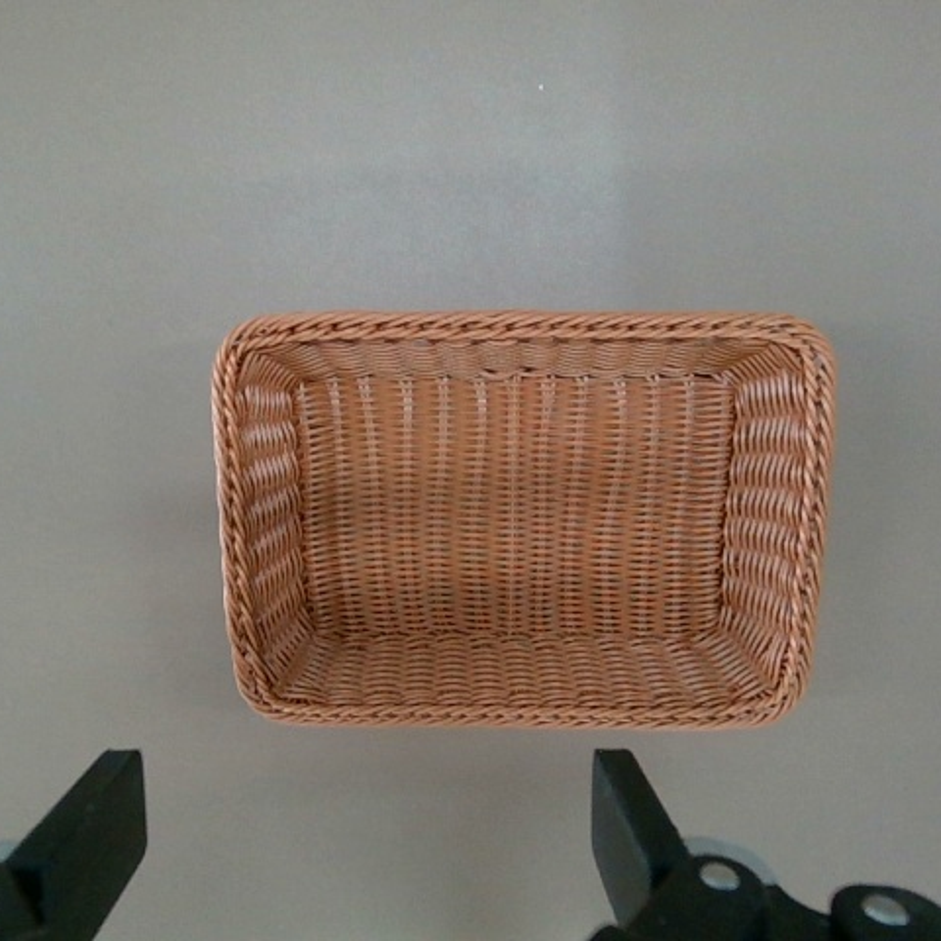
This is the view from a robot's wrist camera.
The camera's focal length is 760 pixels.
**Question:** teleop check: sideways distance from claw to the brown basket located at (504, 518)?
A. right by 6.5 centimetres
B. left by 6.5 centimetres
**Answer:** A. right by 6.5 centimetres

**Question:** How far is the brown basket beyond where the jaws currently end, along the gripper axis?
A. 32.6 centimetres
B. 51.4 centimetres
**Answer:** A. 32.6 centimetres

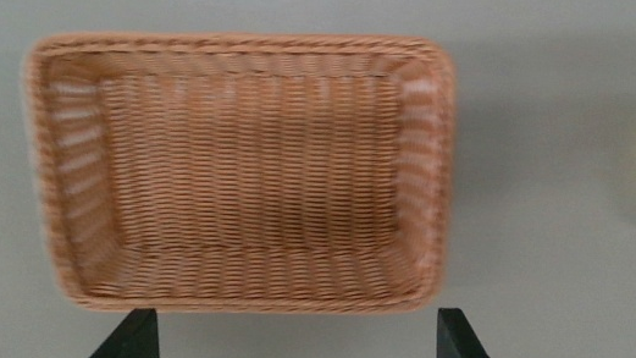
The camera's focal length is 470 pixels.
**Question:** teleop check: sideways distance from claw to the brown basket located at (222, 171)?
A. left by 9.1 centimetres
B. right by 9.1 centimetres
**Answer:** A. left by 9.1 centimetres

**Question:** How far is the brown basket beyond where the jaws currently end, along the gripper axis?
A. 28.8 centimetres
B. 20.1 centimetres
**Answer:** A. 28.8 centimetres

